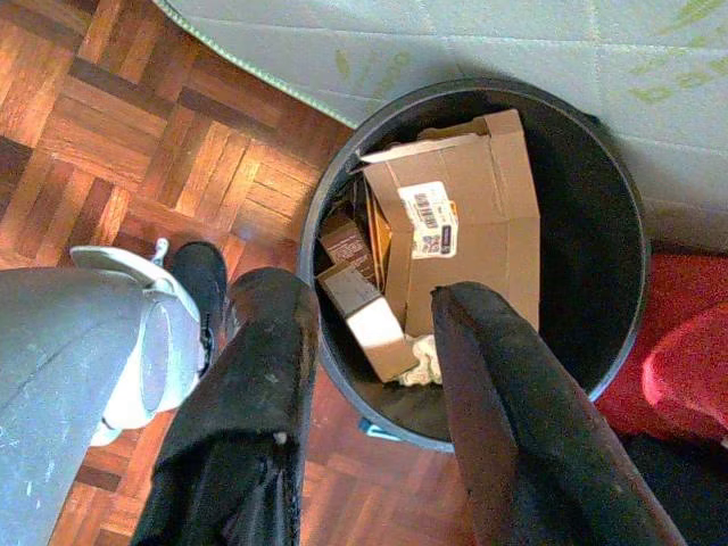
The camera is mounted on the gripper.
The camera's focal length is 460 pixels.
Is it the spot at pixel (562,382) or the spot at pixel (346,369) that's closer to the camera?
Answer: the spot at pixel (562,382)
Depth to the bin at (614,228), please. No need to be exact.
Answer: around 15 in
Depth estimate for the spot at pixel (405,284), please. No need to be exact.
Answer: around 18 in
